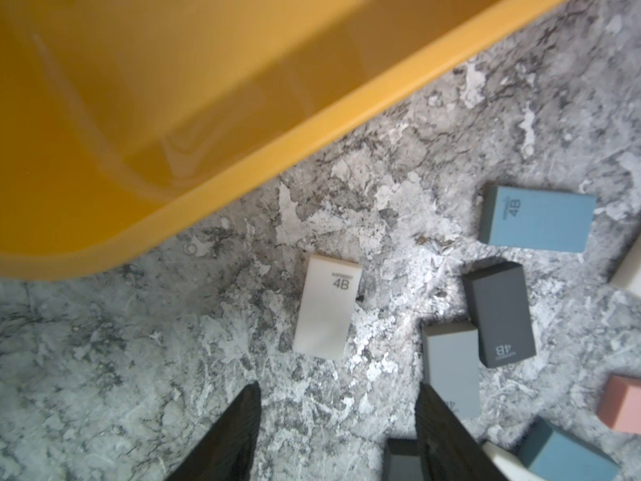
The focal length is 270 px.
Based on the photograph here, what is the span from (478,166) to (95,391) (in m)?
0.217

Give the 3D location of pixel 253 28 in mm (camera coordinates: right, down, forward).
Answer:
(-27, -80, 111)

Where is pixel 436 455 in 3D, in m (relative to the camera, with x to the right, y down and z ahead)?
(0.027, 0.046, 0.060)

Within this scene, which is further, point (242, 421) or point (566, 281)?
point (566, 281)

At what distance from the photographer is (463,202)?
122 mm

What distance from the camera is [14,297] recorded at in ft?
0.450

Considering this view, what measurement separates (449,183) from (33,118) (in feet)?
0.541

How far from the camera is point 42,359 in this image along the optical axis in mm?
142

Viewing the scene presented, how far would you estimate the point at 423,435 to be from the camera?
66 mm

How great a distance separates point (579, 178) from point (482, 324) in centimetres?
7.6

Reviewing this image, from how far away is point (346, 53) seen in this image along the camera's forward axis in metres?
0.112

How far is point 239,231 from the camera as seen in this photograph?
0.128 m

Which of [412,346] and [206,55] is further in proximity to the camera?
[412,346]

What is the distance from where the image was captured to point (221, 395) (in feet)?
0.465

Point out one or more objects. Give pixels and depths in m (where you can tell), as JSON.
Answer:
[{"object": "storage box", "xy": [313, 121]}, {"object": "white eraser", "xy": [328, 308], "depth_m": 0.122}]

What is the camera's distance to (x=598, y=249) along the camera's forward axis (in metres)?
0.123

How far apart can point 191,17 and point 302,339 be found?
134 millimetres
